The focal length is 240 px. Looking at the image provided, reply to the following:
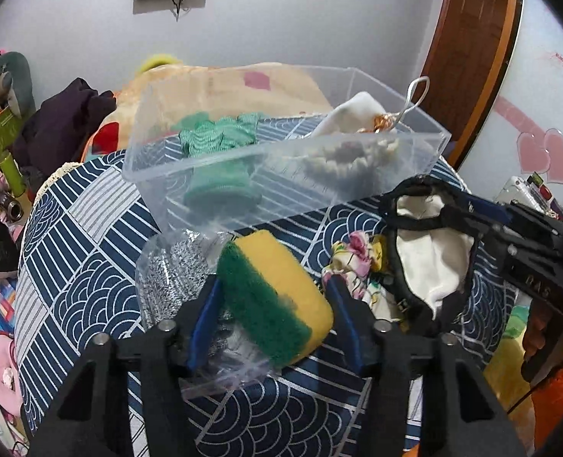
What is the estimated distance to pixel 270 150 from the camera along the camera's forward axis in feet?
0.384

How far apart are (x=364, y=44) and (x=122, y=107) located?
171.5 cm

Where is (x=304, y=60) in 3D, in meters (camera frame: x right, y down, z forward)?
(0.164, -1.137, 1.296)

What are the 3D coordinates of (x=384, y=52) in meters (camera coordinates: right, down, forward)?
(0.850, -1.418, 1.381)

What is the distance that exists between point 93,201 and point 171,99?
129 millimetres

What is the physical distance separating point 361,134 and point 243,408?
0.589ft

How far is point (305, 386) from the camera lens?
0.369 feet

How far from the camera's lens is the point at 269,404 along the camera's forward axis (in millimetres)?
105

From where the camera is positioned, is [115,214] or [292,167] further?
[115,214]

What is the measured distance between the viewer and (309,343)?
8.9 centimetres

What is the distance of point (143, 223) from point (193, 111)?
135 millimetres

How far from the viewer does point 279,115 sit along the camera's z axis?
272mm

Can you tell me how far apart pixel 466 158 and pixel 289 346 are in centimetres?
138.8

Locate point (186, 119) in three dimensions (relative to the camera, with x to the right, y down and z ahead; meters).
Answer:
(-0.104, -0.118, 0.222)

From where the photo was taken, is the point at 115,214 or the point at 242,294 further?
the point at 115,214

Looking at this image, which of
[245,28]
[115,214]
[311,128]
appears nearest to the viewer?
[115,214]

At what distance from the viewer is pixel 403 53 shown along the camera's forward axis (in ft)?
4.646

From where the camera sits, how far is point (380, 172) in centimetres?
17.8

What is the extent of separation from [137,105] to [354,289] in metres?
0.634

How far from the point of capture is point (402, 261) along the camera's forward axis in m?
0.140

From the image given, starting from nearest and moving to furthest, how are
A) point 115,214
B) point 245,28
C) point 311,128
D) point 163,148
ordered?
point 115,214
point 163,148
point 311,128
point 245,28

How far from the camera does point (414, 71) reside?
1596 mm
